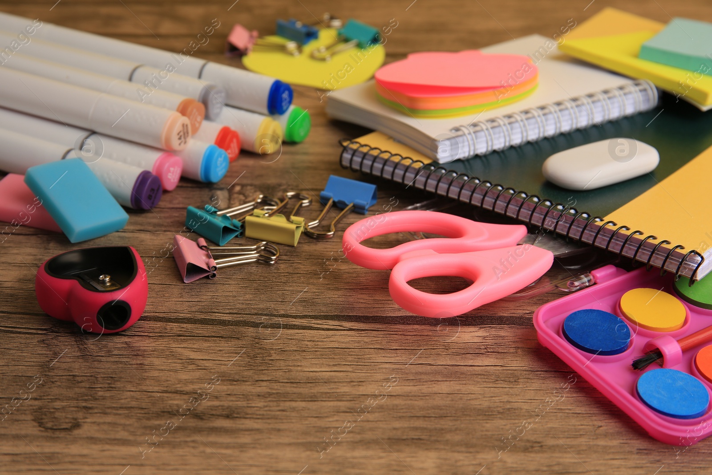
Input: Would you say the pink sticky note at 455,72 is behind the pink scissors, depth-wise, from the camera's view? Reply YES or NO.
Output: YES
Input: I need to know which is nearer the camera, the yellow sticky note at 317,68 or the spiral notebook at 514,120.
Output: the spiral notebook
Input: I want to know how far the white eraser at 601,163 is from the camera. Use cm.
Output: 38.2 cm
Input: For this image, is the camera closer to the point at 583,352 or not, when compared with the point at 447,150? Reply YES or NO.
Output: YES
